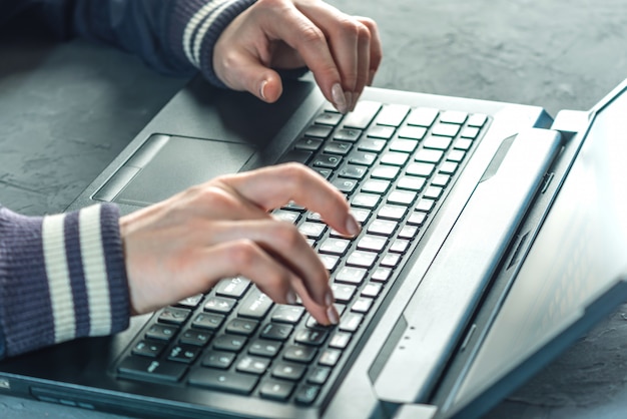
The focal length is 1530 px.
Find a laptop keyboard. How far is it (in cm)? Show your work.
Location: (358, 267)
Edges: (201, 387), (454, 113)
Size in pixels = √((454 − 201)² + (387 − 113)²) = 373 px
Real size ≈ 25.0 cm
Depth = focal length × real size ÷ size in pixels = 1530 × 25.0 ÷ 373 = 102.5 cm
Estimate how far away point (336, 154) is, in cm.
118.5
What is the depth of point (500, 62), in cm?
138.6
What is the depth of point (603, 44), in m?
1.409
